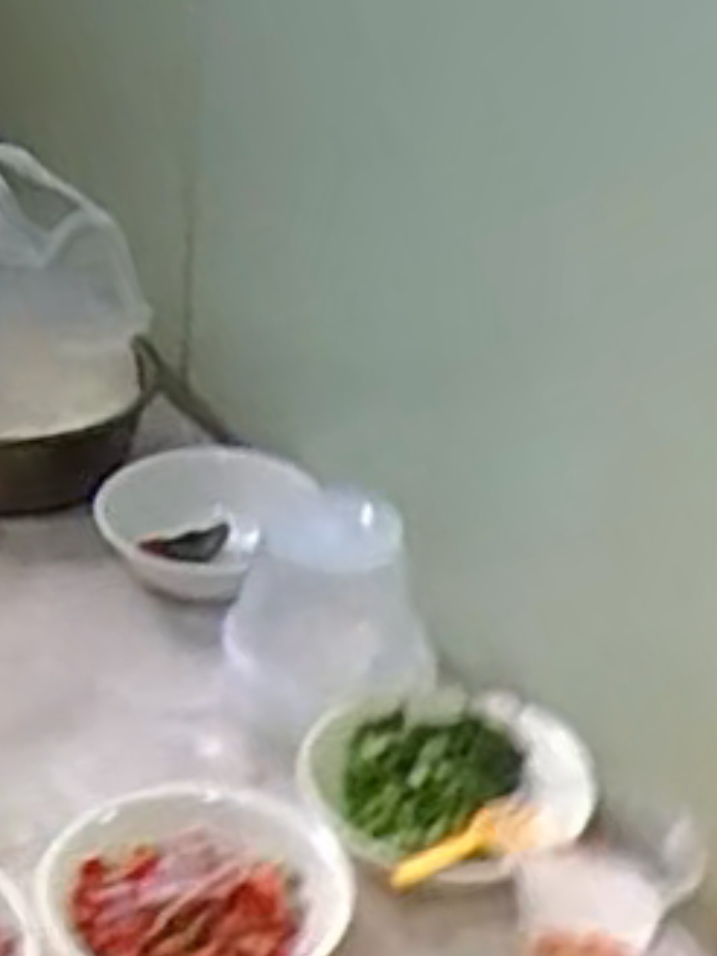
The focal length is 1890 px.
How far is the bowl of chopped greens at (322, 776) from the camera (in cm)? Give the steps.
Edge pixels: (298, 787), (598, 787)
Real size ≈ 15.1 cm
Apparent size = 598 - 298 = 300 px
Distance from the camera = focal length × real size / apparent size = 1890 × 15.1 / 300 = 95.1 cm
